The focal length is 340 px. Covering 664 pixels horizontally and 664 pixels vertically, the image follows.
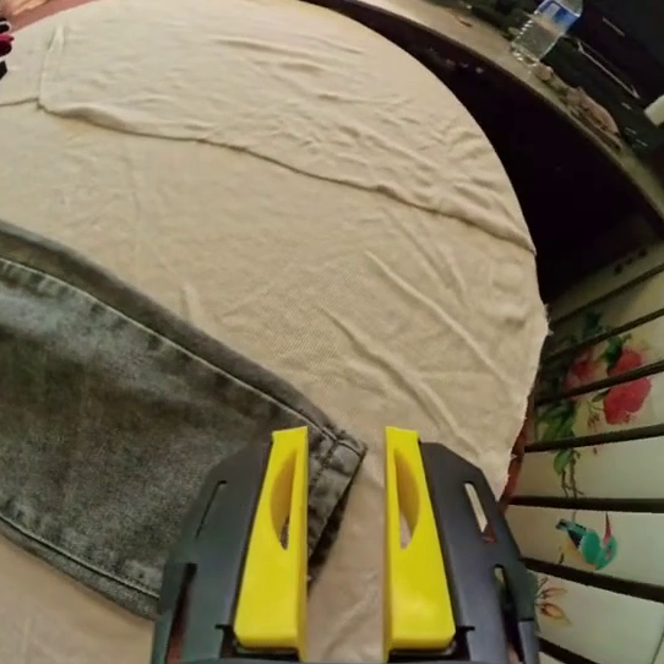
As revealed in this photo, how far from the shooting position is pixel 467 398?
23.9 centimetres

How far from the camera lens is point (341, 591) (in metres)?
0.167

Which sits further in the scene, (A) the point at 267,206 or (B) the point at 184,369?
(A) the point at 267,206

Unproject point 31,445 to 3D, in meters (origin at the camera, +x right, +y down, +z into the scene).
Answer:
(-0.190, 0.055, 0.159)

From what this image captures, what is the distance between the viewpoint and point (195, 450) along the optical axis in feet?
0.601

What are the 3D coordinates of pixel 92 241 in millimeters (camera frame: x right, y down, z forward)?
(-174, -78, 224)

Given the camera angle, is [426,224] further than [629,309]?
No

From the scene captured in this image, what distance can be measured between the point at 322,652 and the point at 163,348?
0.217 m

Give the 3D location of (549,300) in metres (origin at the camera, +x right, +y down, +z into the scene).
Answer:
(0.615, -0.124, 0.889)

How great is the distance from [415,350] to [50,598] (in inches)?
11.84

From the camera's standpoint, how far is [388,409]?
222 mm

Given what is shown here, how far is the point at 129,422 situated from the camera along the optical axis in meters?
0.180

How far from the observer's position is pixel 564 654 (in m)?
0.258

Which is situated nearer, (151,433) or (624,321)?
(151,433)

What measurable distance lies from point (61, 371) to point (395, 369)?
21.9cm

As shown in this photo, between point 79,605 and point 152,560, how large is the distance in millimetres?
64

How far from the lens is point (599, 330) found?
62.7 cm

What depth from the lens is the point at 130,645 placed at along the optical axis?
12.5 centimetres

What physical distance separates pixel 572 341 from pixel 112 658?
3.060 feet

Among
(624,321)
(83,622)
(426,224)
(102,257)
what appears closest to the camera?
(83,622)

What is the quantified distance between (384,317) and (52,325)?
230mm

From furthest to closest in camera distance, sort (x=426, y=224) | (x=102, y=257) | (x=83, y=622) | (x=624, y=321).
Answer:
(x=624, y=321) > (x=426, y=224) > (x=102, y=257) > (x=83, y=622)

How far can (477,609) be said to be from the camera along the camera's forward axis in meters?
0.048
